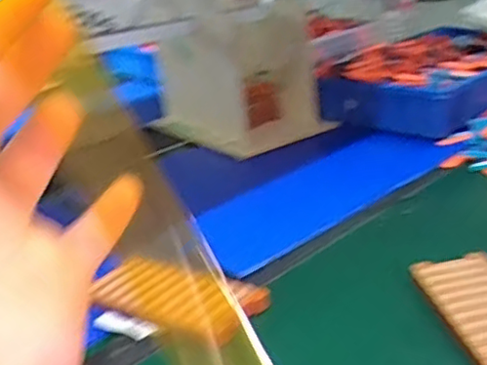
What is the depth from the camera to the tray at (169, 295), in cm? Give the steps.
Edges: (97, 277), (261, 313)
Actual size parallel to the image plane ≈ 15.4 cm
Apparent size = √((261 − 97)² + (313 − 277)²) = 168 px
Focal length ≈ 630 px
Distance = focal length × actual size / apparent size = 630 × 15.4 / 168 = 57.8 cm
